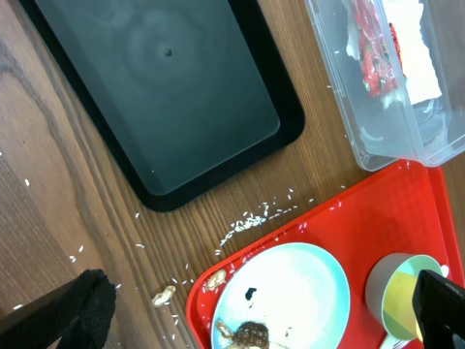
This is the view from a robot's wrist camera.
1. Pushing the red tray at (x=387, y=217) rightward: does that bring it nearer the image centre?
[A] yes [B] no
B
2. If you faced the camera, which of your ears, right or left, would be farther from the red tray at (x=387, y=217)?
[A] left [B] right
B
